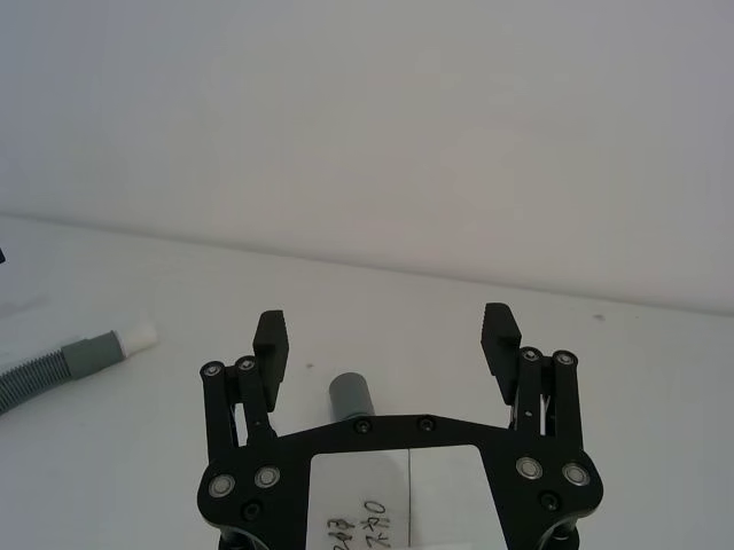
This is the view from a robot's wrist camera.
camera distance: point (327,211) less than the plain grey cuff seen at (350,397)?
No.
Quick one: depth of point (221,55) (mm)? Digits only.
408
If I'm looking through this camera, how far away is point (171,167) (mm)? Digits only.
482
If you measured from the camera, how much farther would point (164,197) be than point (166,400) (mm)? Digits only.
186
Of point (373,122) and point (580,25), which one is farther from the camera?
point (373,122)
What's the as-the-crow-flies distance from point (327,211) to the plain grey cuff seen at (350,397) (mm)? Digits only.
229
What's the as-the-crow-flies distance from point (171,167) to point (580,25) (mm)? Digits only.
406
